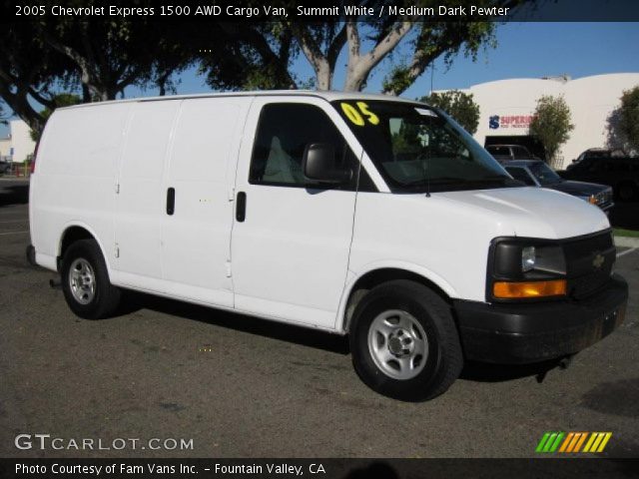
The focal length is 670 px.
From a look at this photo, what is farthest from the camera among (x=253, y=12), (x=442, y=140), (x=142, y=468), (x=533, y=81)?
(x=533, y=81)

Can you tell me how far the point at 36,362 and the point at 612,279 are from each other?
175 inches

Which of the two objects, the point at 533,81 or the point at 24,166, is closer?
the point at 533,81

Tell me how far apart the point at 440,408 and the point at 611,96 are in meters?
44.8

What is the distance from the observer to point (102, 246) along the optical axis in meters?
6.28

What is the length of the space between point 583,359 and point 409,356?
182 centimetres

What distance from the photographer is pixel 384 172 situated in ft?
15.0

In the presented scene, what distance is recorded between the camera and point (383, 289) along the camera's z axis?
4.45m

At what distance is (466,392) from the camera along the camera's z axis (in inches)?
184

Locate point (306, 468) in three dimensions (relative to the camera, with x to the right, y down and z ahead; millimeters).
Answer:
(-72, 1229, 3590)

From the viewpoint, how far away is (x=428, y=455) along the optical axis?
3.73 m

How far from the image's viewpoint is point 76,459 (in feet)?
12.1

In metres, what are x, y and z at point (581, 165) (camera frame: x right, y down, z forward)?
(10.46, -2.97, 26.72)

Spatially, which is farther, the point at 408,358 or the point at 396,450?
the point at 408,358

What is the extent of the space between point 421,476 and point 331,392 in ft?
4.08

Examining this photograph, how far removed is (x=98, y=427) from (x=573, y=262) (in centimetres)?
310

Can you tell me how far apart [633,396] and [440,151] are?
221 cm

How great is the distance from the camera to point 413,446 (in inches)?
151

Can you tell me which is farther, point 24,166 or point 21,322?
point 24,166

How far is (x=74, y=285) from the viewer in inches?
262

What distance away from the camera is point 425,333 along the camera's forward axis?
4281 millimetres

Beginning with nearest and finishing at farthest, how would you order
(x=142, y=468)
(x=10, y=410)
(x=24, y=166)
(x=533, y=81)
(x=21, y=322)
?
(x=142, y=468), (x=10, y=410), (x=21, y=322), (x=533, y=81), (x=24, y=166)

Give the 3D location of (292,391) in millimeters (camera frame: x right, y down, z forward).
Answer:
(-191, 1061, 4664)
